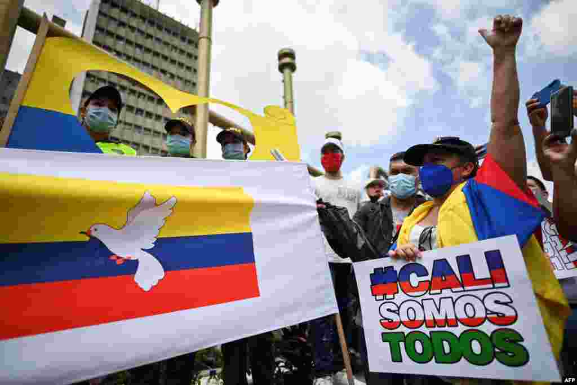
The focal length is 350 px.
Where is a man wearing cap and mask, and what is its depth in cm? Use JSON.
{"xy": [104, 119], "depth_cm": 153.3}
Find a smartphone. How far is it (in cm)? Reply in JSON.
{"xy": [562, 112], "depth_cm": 111.6}
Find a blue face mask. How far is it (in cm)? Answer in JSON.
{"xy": [436, 178], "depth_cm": 119.3}
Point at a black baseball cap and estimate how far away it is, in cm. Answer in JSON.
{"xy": [440, 144], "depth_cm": 119.1}
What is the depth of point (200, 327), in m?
1.140
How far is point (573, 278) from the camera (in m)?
1.345
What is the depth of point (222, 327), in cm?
116.8
